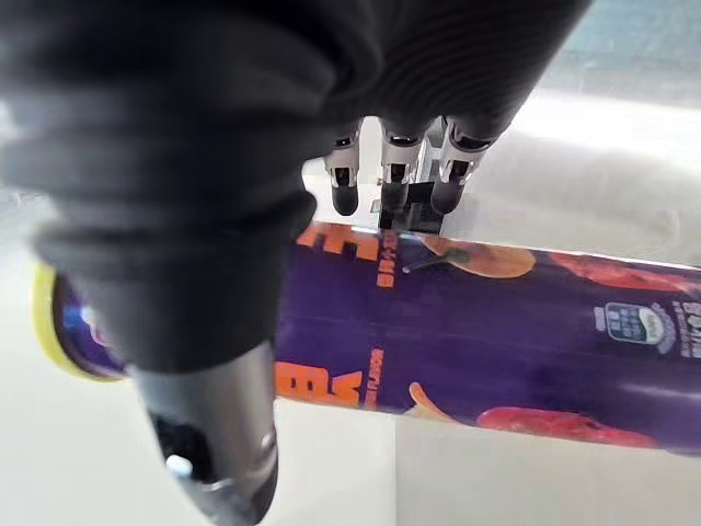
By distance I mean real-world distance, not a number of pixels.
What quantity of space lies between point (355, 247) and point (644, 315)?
0.077 m

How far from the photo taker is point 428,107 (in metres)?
0.079

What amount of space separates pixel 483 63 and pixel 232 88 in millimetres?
53

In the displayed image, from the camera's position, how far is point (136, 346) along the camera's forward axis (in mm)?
57

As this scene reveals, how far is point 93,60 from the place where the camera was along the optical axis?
0.038m

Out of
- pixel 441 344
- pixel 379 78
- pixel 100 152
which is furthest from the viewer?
pixel 441 344

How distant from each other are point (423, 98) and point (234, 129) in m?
0.049

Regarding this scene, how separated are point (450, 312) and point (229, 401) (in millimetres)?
57

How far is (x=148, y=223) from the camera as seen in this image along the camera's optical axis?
0.048m

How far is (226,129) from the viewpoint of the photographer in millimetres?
46

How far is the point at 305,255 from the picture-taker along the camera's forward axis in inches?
3.72

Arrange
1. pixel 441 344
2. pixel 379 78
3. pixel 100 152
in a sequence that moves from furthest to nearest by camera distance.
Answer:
pixel 441 344 → pixel 379 78 → pixel 100 152

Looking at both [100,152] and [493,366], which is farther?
[493,366]

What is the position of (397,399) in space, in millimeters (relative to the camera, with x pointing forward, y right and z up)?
(89, 15, -34)

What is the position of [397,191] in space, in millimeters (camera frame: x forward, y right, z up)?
(183, 31, 46)

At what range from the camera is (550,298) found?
8.7 centimetres

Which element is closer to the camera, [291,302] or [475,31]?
[475,31]

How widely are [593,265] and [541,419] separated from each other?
0.046 meters

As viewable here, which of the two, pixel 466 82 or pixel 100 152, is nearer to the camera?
pixel 100 152

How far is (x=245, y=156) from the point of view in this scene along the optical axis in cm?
4.9

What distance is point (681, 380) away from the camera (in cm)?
7.8

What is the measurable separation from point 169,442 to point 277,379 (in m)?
0.029

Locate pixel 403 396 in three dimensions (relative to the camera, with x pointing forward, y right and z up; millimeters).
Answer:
(89, 17, -32)
